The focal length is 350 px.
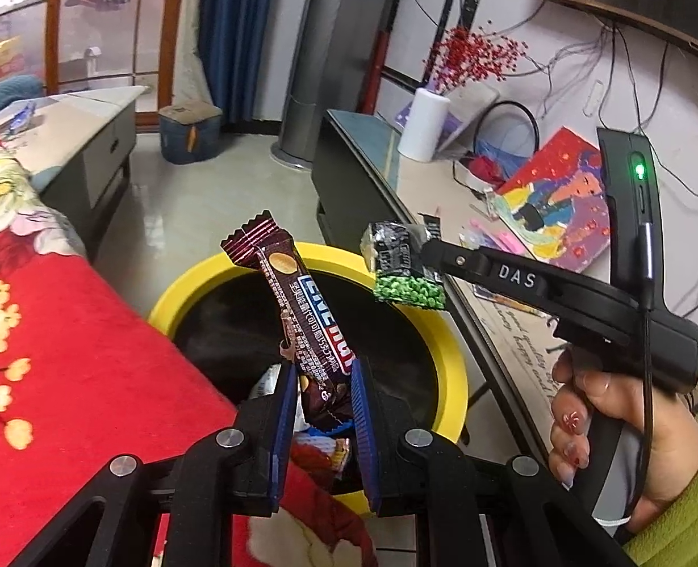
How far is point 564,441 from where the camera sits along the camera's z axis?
140 mm

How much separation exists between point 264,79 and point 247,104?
190 mm

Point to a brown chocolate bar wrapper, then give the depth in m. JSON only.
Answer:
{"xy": [299, 309], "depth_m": 0.117}

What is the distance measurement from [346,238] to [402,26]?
1.214 meters

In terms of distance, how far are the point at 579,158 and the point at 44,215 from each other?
0.923m

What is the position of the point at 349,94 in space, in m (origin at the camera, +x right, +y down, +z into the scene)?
(0.018, -0.940, 1.564)

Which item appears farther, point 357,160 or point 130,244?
point 130,244

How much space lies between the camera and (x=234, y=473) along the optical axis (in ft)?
0.217

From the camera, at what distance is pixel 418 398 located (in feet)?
1.054

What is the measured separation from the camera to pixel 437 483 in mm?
62

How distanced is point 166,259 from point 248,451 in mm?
1101

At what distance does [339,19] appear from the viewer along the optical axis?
122.8cm

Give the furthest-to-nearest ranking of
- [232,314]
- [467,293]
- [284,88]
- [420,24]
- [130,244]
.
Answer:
[284,88] → [420,24] → [130,244] → [467,293] → [232,314]

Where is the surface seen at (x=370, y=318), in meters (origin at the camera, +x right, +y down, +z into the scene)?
(0.023, 0.038, 0.381)

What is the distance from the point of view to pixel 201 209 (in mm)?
1252

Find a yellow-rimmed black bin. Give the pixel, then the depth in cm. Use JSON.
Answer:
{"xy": [452, 358], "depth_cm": 30.1}

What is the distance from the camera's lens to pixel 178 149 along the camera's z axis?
4.655ft

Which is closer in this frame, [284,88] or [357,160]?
[357,160]

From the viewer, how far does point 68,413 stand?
4.77 inches
